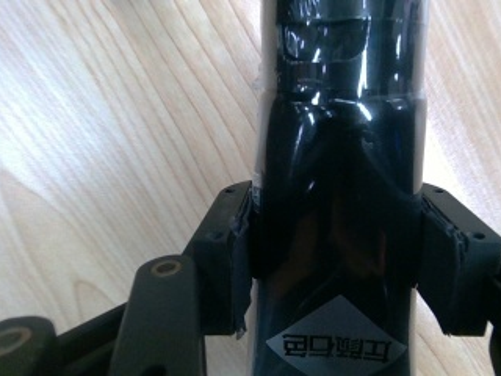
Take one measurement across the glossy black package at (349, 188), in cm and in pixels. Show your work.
Real size ≈ 4.0 cm
Opposite edges: (254, 184), (418, 191)
Size in the image = √((418 − 254)² + (191 − 184)²) = 164 px
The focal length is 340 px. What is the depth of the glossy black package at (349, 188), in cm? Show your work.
Distance = focal length × real size ÷ size in the image = 340 × 4.0 ÷ 164 = 8.3 cm
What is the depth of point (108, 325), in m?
0.065
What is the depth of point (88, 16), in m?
0.139
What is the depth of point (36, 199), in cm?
14.5
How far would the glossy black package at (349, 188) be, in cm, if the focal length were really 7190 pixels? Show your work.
Distance = focal length × real size ÷ size in the image = 7190 × 4.0 ÷ 164 = 175.4 cm
